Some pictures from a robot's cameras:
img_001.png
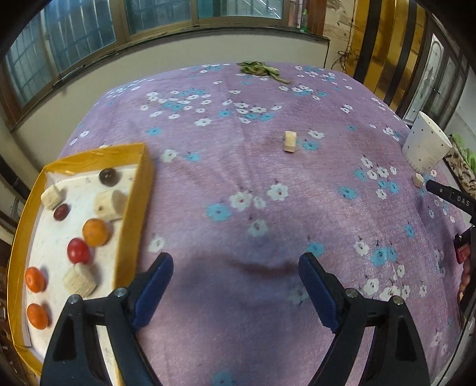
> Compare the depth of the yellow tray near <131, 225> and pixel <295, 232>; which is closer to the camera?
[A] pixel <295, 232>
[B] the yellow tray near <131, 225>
B
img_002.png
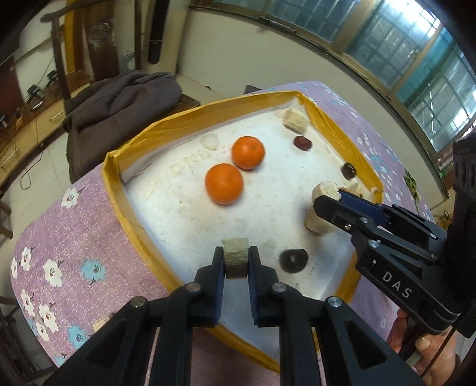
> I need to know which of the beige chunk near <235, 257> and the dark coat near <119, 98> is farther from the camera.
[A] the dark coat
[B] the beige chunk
A
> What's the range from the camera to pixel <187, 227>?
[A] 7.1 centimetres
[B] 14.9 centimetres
B
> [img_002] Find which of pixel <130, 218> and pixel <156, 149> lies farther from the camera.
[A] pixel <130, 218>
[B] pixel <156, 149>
B
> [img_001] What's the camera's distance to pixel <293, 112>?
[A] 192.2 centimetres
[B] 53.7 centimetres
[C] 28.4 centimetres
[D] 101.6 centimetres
C
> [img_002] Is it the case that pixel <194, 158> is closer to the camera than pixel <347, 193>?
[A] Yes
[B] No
B
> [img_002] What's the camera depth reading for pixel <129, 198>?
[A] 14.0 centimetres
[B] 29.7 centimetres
A
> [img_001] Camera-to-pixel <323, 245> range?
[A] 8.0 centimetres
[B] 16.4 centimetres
B
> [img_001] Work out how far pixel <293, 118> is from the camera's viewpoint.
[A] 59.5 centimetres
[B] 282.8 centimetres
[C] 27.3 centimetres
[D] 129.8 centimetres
C
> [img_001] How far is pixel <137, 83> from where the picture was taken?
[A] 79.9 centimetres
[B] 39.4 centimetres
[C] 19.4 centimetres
B
